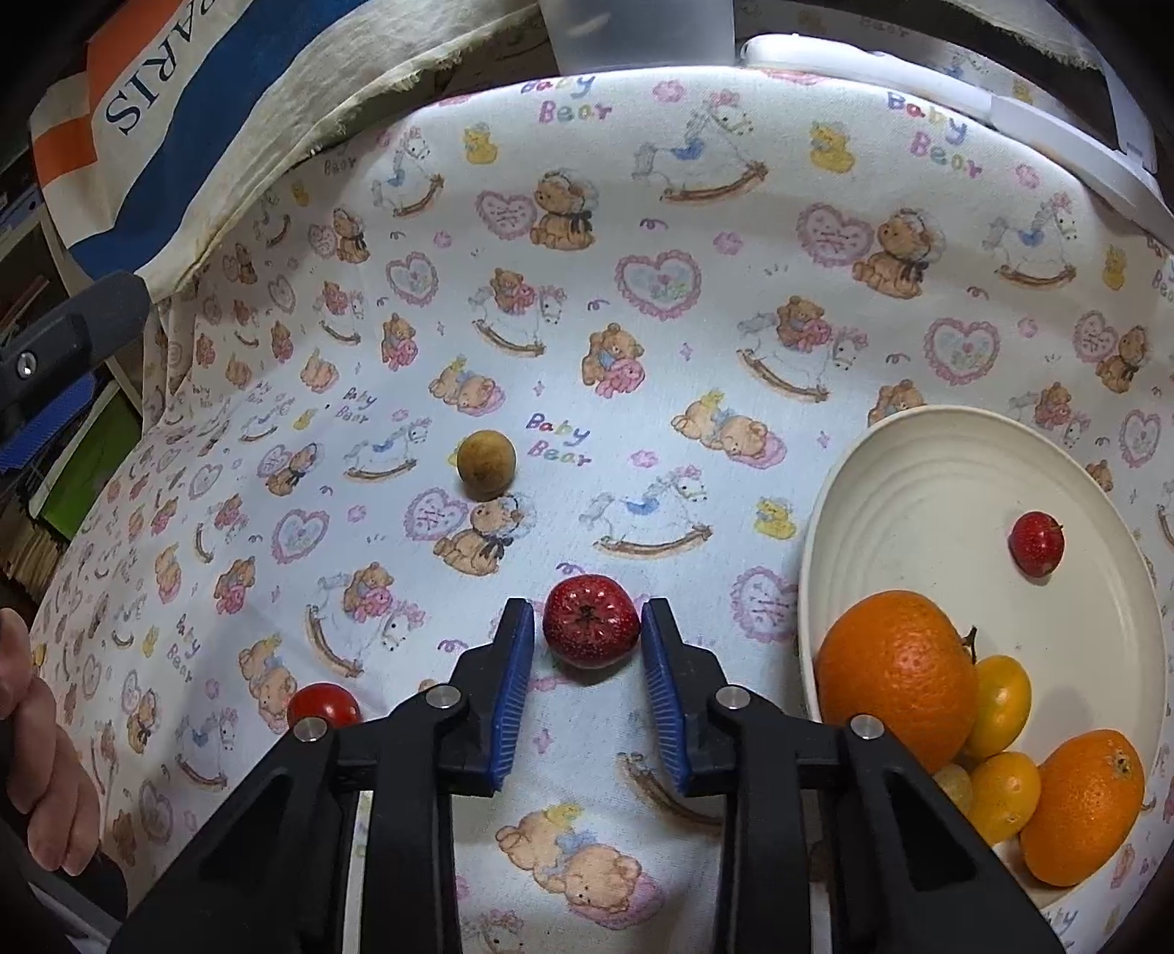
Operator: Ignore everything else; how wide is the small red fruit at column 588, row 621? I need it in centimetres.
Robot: 2.6 centimetres
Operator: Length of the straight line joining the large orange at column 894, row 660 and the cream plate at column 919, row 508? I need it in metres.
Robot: 0.092 metres
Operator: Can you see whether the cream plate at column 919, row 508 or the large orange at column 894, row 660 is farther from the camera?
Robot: the cream plate
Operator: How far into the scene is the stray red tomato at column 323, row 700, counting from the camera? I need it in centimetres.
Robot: 11.1 centimetres
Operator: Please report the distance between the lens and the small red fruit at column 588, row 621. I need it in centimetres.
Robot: 11.7 centimetres
